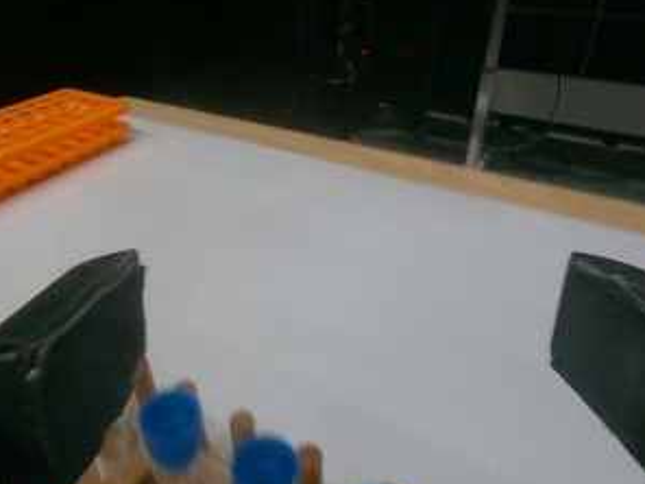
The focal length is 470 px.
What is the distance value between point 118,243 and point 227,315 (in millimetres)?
141

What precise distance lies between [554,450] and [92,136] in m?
0.54

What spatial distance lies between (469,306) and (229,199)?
24.9 cm

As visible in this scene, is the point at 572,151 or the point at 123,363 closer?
the point at 123,363

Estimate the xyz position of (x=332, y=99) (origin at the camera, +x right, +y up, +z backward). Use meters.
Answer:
(0.038, 0.580, -1.934)

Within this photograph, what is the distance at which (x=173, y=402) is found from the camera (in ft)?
0.41

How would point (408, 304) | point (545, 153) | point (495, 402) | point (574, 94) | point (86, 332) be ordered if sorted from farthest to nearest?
point (545, 153)
point (574, 94)
point (408, 304)
point (495, 402)
point (86, 332)

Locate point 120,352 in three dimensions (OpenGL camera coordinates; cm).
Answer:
(-3.4, -1.9, -7.9)

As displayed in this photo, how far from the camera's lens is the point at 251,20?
1549 mm

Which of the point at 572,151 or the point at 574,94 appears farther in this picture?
the point at 572,151

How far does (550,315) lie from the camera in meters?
0.33

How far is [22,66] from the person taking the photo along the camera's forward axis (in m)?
1.20

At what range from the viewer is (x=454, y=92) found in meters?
2.12

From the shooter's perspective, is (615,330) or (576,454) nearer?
(615,330)

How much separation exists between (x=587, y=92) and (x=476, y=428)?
62.38 inches

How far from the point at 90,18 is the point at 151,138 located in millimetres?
1061

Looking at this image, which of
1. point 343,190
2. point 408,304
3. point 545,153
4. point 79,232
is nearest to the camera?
point 408,304

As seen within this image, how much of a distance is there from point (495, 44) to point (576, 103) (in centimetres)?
32.2

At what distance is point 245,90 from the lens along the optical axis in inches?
66.28

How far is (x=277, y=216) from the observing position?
43.8 cm

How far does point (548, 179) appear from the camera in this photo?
70.32 inches

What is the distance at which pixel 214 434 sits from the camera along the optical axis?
10.09 inches

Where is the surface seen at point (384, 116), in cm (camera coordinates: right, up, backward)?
(29.1, 59.2, -226.1)
